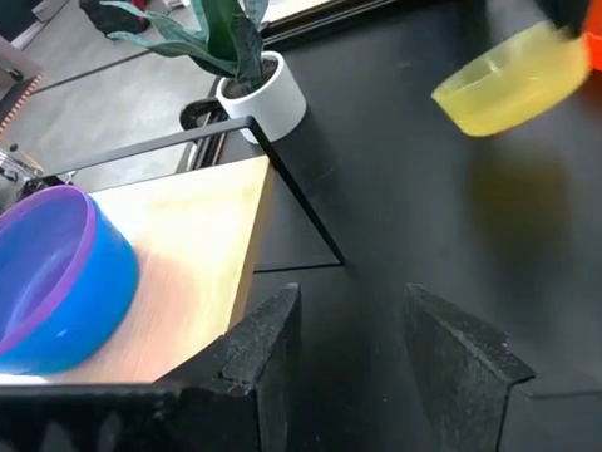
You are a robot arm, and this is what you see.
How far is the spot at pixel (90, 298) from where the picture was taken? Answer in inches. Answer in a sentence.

The range from the camera to the spot at pixel (90, 298) is 8.9 in.

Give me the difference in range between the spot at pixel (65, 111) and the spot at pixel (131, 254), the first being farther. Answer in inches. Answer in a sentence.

The depth gap between the spot at pixel (131, 254) and the farther spot at pixel (65, 111) is 118.4 in.

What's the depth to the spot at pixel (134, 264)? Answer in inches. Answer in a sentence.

The spot at pixel (134, 264) has a depth from the camera of 10.6 in.

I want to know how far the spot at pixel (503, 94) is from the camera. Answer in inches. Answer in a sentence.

The depth of the spot at pixel (503, 94) is 11.4 in.

